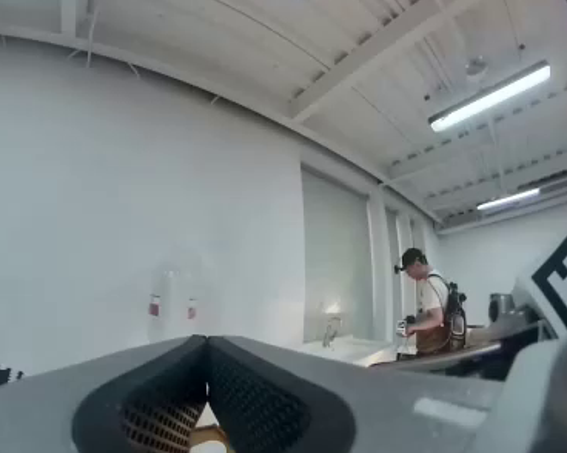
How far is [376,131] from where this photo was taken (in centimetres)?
275.3

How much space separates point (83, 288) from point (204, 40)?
1.903m

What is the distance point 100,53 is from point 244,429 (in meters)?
2.058

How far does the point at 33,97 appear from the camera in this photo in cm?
79.0

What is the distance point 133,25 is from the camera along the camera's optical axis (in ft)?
3.614

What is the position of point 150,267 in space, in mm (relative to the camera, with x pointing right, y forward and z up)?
(-745, 1164, -244)

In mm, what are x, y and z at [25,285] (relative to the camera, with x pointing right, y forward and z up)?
(-1235, 667, -320)

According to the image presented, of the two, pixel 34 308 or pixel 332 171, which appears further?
pixel 332 171

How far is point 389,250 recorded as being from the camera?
11.266 ft

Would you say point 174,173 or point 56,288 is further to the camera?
point 174,173

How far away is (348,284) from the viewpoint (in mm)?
2800

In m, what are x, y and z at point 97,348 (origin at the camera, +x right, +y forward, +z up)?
(-0.913, 0.866, -0.670)

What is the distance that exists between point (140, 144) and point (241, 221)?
2.937 feet

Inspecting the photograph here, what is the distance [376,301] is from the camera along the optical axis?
10.486 ft

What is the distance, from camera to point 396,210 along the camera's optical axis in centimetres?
438.8

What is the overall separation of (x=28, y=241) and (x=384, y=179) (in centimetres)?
401.1

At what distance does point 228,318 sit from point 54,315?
1045 millimetres

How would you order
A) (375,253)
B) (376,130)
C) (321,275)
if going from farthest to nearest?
(375,253) → (376,130) → (321,275)

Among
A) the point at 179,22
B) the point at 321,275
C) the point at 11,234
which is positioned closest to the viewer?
the point at 11,234

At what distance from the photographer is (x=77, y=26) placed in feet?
2.761

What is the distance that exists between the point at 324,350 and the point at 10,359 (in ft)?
7.068

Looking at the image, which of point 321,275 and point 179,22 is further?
point 321,275

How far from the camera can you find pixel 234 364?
0.287 ft
